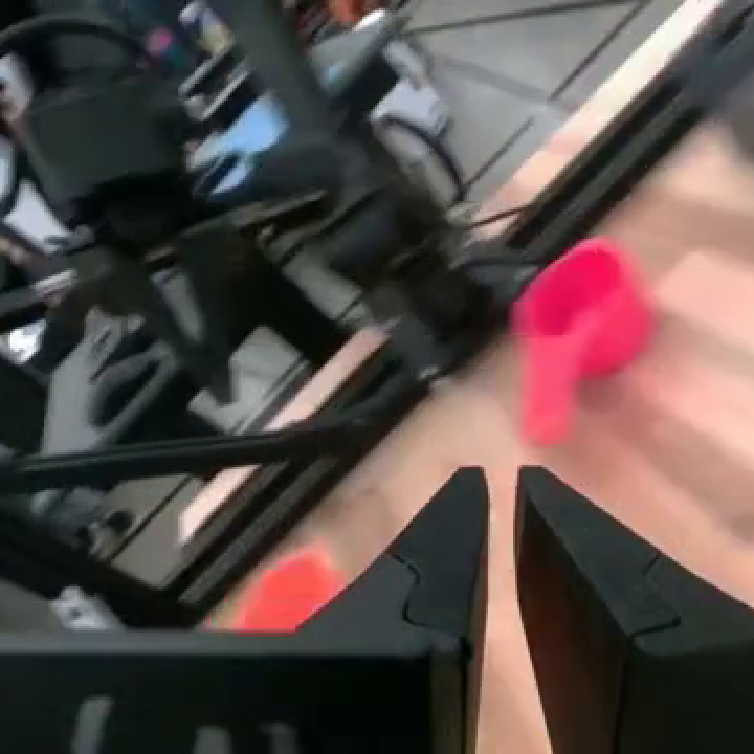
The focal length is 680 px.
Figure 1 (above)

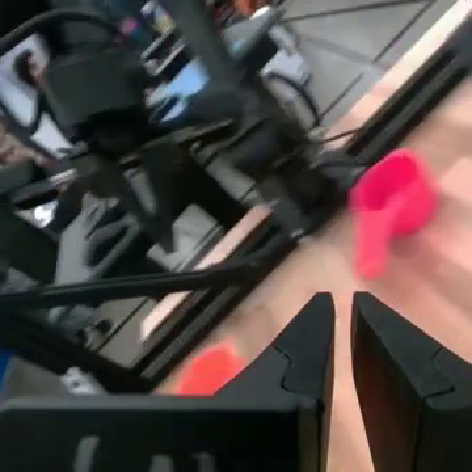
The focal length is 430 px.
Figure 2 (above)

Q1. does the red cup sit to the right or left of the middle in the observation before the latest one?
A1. right

